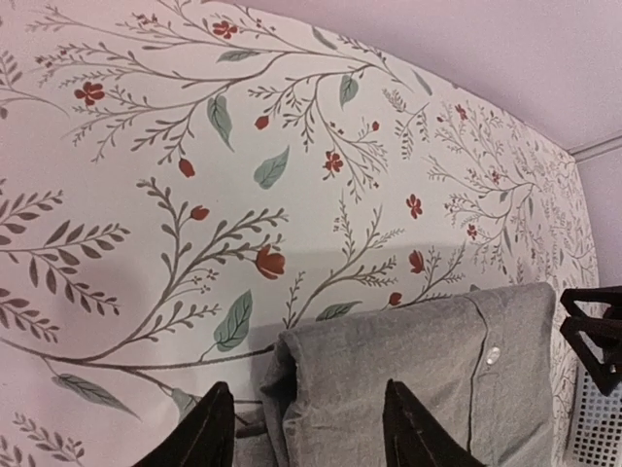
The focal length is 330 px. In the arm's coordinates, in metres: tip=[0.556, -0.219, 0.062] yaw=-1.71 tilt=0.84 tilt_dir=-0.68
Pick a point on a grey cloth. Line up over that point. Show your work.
Grey cloth: pixel (331, 369)
Going straight down, the gripper lands at: (244, 366)
Offset right in the picture ~ 0.025 m
Offset up in the picture ~ 0.002 m
Picture right, in the arm's axes = (cos(yaw), sin(yaw)) = (cos(-1.71), sin(-1.71)) = (-0.139, -0.990)
Picture up, in the arm's axes = (-sin(yaw), cos(yaw)) = (0.990, -0.139)
Move = offset right * picture right + offset up * picture up = 0.025 * (-0.139, -0.990) + 0.002 * (0.990, -0.139) = (-0.001, -0.025) m
Target = tip + move = (0.556, -0.219) + (-0.001, -0.025) = (0.555, -0.244) m
Distance to move = sqrt((-0.001)**2 + (-0.025)**2) = 0.025 m
Already lined up (within 0.02 m)? 0.025 >= 0.02, so no
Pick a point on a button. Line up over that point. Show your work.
Button: pixel (493, 355)
Going straight down, the gripper lands at: (244, 366)
Offset right in the picture ~ 0.146 m
Offset up in the picture ~ -0.008 m, ignoring height (the point only appears above the landing spot because of the viewpoint)
Picture right, in the arm's axes = (cos(yaw), sin(yaw)) = (cos(-1.71), sin(-1.71)) = (-0.139, -0.990)
Picture up, in the arm's axes = (-sin(yaw), cos(yaw)) = (0.990, -0.139)
Move = offset right * picture right + offset up * picture up = 0.146 * (-0.139, -0.990) + (-0.008) * (0.990, -0.139) = (-0.028, -0.143) m
Target = tip + move = (0.556, -0.219) + (-0.028, -0.143) = (0.528, -0.362) m
Distance to move = sqrt((-0.028)**2 + (-0.143)**2) = 0.146 m
Already lined up (within 0.02 m)? 0.146 >= 0.02, so no
